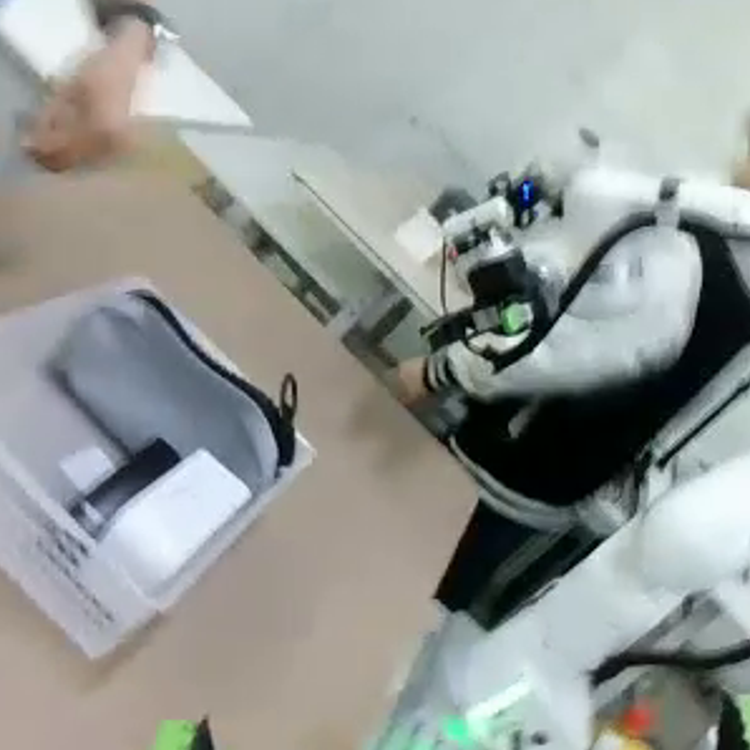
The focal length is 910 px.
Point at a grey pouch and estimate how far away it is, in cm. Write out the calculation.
Pixel: (142, 376)
Edges: (69, 334), (290, 465)
Size in the image = √((290 - 69)² + (465 - 334)²) = 257 px
True size ≈ 20.0 cm
Distance = focal length · true size / size in the image = 910 · 20.0 / 257 = 70.8 cm
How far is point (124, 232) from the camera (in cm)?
92.7
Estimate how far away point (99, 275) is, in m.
0.83
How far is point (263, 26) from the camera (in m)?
3.17
